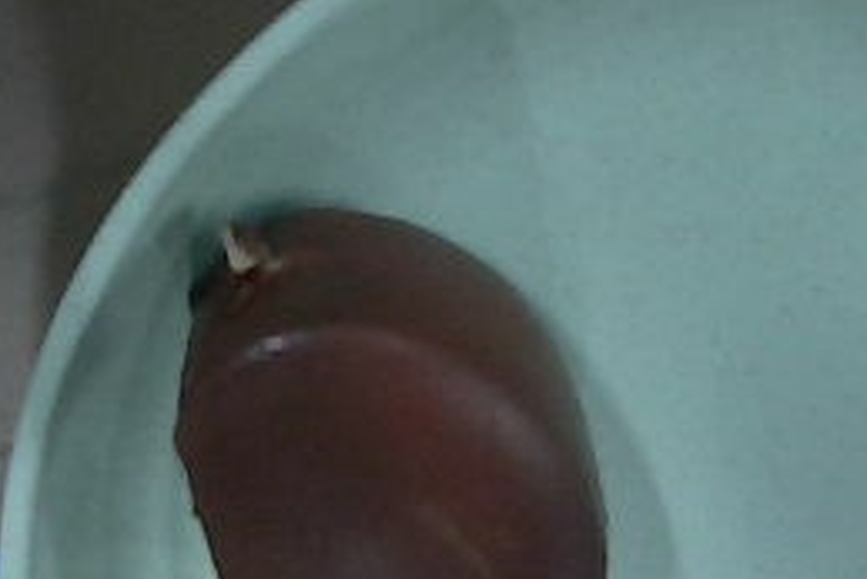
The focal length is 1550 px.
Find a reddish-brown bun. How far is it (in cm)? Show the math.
Pixel: (393, 550)
Edges: (209, 550), (583, 443)
Span in the image = √((583 − 209)² + (550 − 443)²) = 389 px
True span ≈ 4.0 cm
Distance from the camera = focal length × true span ÷ span in the image = 1550 × 4.0 ÷ 389 = 15.9 cm
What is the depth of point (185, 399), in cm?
15.5
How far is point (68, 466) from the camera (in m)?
0.172
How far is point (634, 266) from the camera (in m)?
0.185
